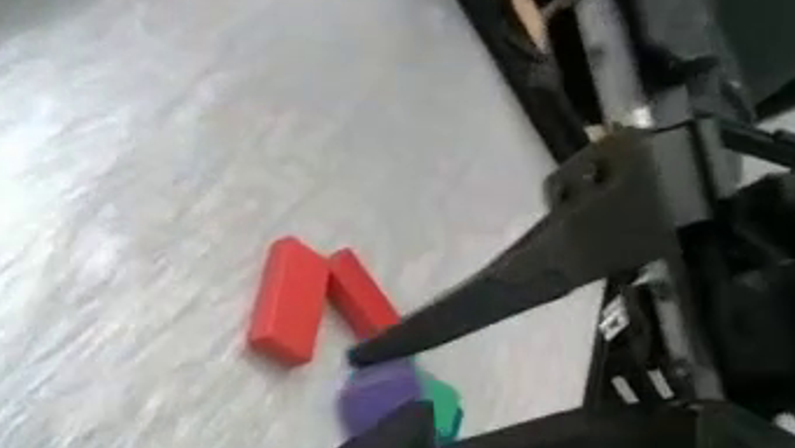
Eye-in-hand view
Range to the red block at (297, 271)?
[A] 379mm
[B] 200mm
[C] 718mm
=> [A]
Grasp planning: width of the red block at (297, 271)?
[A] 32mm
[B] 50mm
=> [A]
